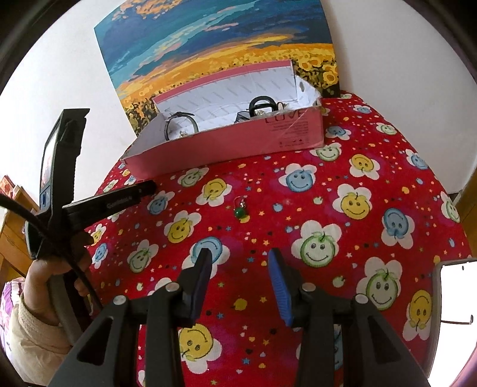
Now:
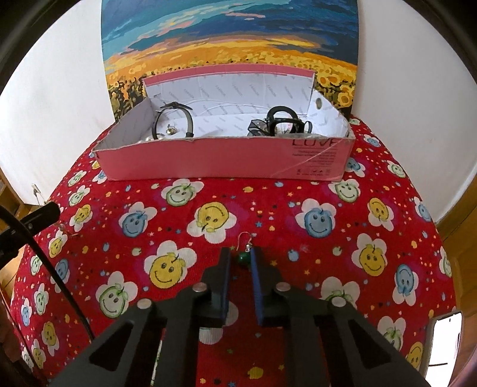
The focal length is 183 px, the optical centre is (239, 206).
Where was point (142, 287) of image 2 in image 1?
[161, 246]
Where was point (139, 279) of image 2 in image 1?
[160, 240]
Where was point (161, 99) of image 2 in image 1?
[171, 112]
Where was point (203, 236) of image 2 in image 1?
[207, 203]
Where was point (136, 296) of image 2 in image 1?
[157, 253]
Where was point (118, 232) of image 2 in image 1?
[146, 214]
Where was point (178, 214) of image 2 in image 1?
[189, 192]
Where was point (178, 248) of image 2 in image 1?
[188, 213]
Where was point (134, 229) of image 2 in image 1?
[157, 209]
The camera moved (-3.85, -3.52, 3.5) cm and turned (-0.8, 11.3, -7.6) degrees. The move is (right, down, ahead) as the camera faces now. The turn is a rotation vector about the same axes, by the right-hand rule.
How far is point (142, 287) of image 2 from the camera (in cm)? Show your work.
Match in image 1: (161, 246)
Lens distortion: too large to triangulate
Depth ≈ 11.0 cm
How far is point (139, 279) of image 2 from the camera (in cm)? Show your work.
Match in image 1: (160, 240)
Lens distortion: too large to triangulate
Depth ≈ 11.5 cm
